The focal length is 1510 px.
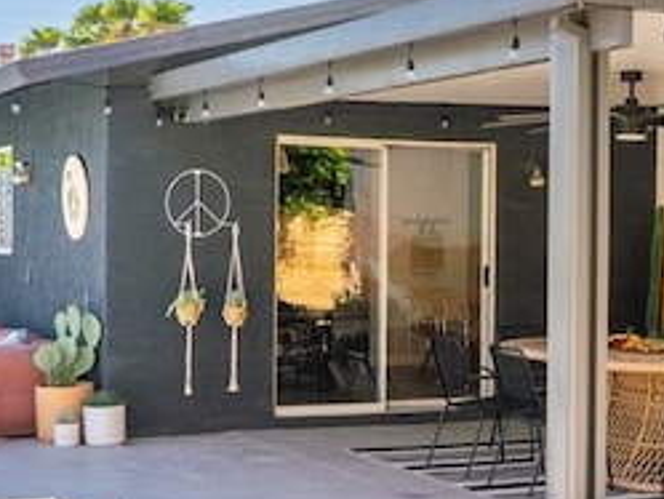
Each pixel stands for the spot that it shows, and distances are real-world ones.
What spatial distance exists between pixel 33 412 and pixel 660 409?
14.5 ft

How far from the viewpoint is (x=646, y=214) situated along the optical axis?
11909 mm

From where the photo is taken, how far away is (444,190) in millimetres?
11242

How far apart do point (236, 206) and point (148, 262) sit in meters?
0.73

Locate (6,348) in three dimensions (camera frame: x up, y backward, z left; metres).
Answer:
(-0.67, -10.63, 2.20)

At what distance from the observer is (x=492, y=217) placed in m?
11.3

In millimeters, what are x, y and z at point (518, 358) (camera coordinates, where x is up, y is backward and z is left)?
(-609, -8348, -1038)

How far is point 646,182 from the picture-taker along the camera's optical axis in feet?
39.0

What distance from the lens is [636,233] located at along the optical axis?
1189cm

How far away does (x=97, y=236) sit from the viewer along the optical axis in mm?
10546

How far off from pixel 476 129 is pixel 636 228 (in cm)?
169

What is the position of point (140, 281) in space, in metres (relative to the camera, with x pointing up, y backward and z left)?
(-0.21, -10.47, 1.29)

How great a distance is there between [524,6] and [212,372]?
5.18m

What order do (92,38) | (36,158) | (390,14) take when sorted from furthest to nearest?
(92,38) → (36,158) → (390,14)

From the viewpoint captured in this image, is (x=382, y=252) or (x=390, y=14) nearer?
(x=390, y=14)

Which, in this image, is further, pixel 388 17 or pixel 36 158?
pixel 36 158

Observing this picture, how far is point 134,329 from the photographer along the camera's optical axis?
1042cm

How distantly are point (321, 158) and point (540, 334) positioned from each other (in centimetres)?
204

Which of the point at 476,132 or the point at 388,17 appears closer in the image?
the point at 388,17

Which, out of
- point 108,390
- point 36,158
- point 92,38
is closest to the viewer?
point 108,390

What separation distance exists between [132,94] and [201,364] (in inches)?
75.1

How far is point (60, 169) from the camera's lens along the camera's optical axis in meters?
11.5

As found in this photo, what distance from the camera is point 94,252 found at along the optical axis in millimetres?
10615
